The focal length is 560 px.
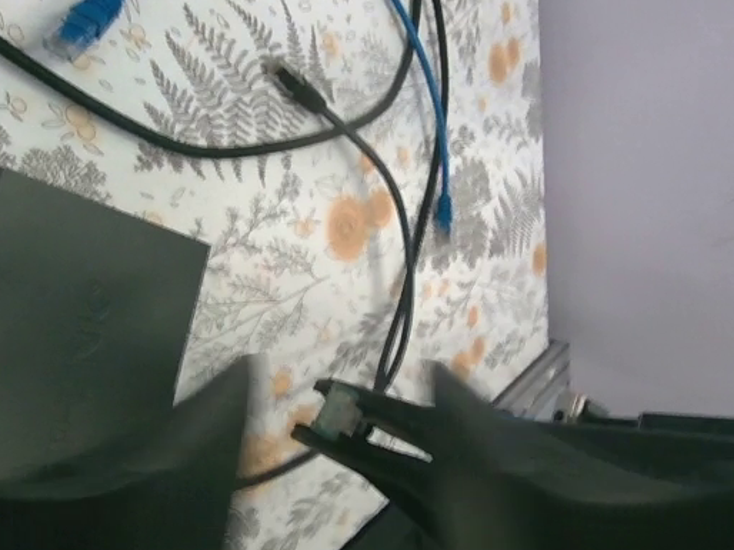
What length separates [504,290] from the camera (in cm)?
61.8

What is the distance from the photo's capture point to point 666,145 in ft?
2.078

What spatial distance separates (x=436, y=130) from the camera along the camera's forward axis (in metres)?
0.476

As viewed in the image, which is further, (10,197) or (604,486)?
(10,197)

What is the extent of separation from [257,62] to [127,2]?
81mm

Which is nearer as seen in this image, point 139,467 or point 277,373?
point 139,467

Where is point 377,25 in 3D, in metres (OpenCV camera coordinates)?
(0.007, -0.180, 0.412)

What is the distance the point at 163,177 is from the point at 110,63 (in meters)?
0.057

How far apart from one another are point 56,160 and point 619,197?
2.022 ft

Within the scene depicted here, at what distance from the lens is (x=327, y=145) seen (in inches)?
14.91

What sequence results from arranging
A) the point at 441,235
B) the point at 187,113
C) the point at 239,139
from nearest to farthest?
the point at 187,113 → the point at 239,139 → the point at 441,235

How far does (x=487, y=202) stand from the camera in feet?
1.871

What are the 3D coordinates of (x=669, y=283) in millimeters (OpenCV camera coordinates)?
(356, 11, 672)

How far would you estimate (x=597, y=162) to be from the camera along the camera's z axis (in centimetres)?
67.9

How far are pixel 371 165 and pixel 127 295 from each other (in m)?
0.224

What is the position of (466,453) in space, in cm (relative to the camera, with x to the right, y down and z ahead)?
(1.6, 2.9, 9.1)

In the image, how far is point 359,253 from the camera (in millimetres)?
412

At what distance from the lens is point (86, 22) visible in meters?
0.228

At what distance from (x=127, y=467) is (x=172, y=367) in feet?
0.660

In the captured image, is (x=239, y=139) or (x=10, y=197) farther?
(x=239, y=139)

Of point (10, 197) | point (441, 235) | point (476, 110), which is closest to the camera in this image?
point (10, 197)

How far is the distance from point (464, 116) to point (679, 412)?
47.7 centimetres

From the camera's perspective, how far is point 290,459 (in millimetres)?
367
